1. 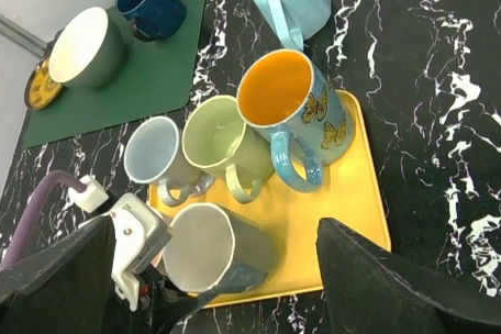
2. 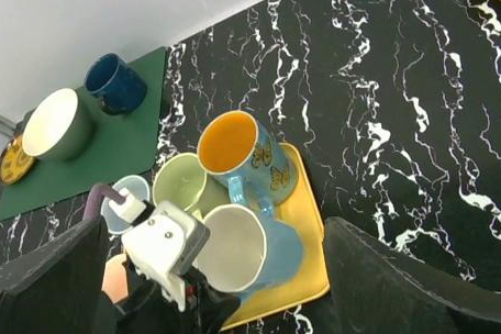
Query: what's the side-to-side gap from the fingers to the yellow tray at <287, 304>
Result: right by 8.0 cm
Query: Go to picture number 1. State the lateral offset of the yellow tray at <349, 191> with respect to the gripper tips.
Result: right by 13.9 cm
